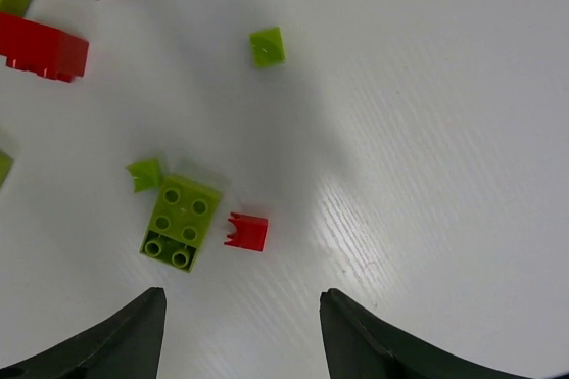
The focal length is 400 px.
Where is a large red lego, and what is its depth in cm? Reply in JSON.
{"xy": [43, 49], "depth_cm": 19.1}
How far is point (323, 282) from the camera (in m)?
0.247
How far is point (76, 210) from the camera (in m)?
0.243
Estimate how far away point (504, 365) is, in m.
0.256
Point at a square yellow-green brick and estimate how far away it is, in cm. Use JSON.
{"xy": [268, 49], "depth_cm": 20.5}
